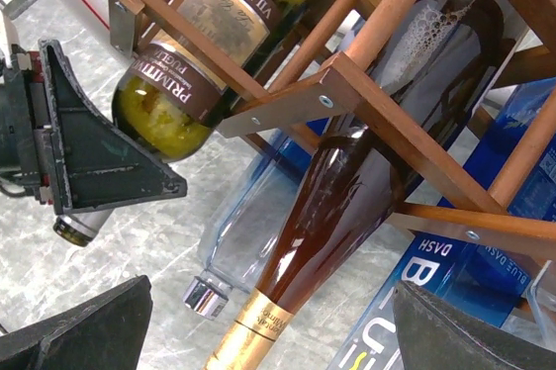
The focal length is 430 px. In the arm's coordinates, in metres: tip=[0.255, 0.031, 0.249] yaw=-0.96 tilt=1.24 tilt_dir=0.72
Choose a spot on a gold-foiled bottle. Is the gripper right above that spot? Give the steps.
Gold-foiled bottle: at (445, 53)
Where the gripper would land: (349, 341)
Error right in the image: about 0.077 m
Error up in the image: about 0.145 m
Image right, in the arm's axes = (cos(yaw), sin(yaw)) = (cos(-0.96), sin(-0.96)) = (0.574, -0.819)
Image up, in the arm's axes = (-sin(yaw), cos(yaw)) = (0.819, 0.574)
Move = error right * image right + error up * image up = 0.077 * (0.574, -0.819) + 0.145 * (0.819, 0.574) = (0.163, 0.020) m
Target = tip + move = (0.255, 0.031) + (0.163, 0.020) = (0.418, 0.051) m
Distance to move = sqrt(0.163^2 + 0.020^2) = 0.164 m
Lined up (within 0.02 m)? 0.164 >= 0.02, so no
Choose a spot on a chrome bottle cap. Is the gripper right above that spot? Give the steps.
Chrome bottle cap: at (203, 297)
Where the gripper would land: (349, 341)
Error right in the image: about -0.113 m
Error up in the image: about 0.036 m
Image right, in the arm's axes = (cos(yaw), sin(yaw)) = (cos(-0.96), sin(-0.96)) = (0.574, -0.819)
Image up, in the arm's axes = (-sin(yaw), cos(yaw)) = (0.819, 0.574)
Move = error right * image right + error up * image up = -0.113 * (0.574, -0.819) + 0.036 * (0.819, 0.574) = (-0.035, 0.113) m
Target = tip + move = (0.255, 0.031) + (-0.035, 0.113) = (0.220, 0.144) m
Distance to move = sqrt((-0.035)^2 + 0.113^2) = 0.118 m
Lined up (within 0.02 m)? 0.118 >= 0.02, so no
